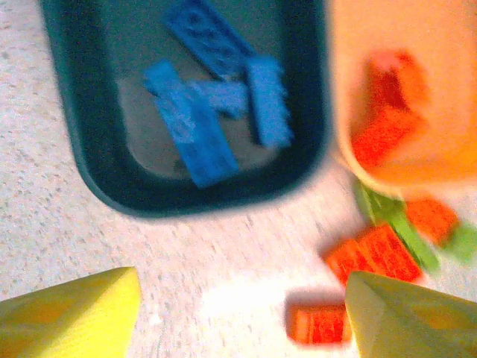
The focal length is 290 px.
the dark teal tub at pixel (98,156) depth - 191 mm
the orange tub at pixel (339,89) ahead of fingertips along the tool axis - 123 mm
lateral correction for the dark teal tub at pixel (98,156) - 96 mm to the left
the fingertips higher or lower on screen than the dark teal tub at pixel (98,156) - lower
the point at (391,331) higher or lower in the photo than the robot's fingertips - lower
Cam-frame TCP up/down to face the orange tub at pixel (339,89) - up
